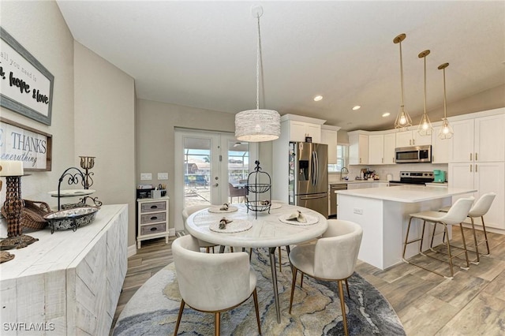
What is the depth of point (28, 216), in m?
1.235
